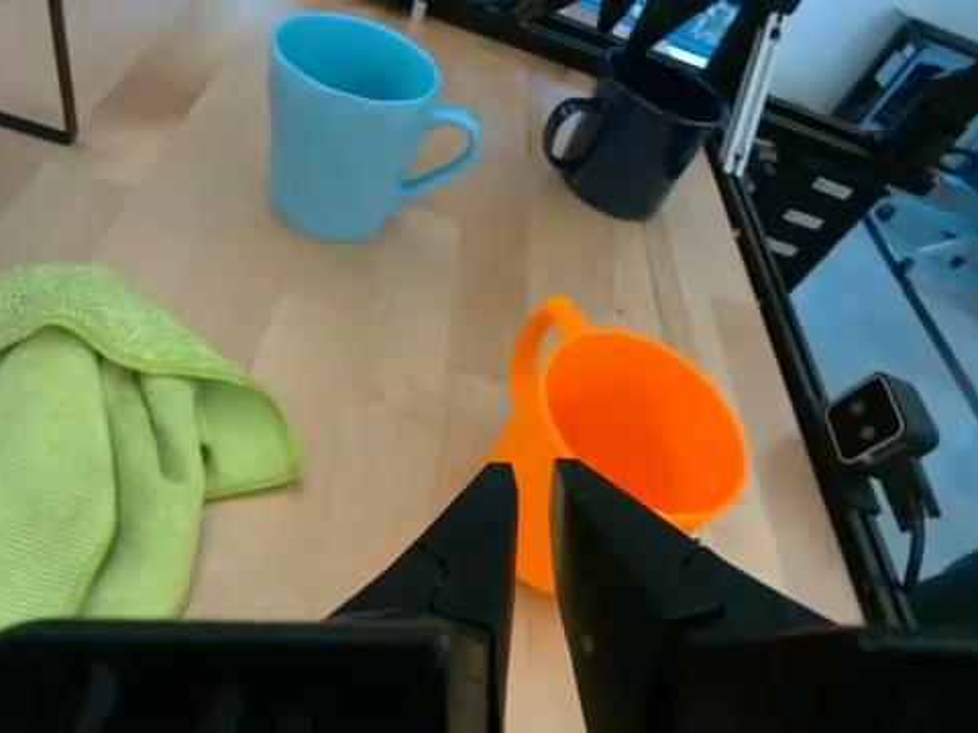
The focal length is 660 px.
(1) Which is nearer in depth, the dark navy mug @ x=628, y=182 or the orange mug @ x=620, y=408?
Solution: The orange mug
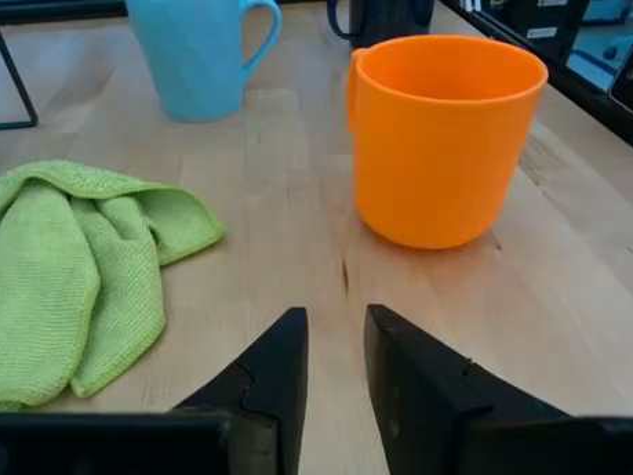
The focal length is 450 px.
(2) Which is nearer in depth, the green cloth or the orange mug @ x=443, y=90?
Solution: The green cloth
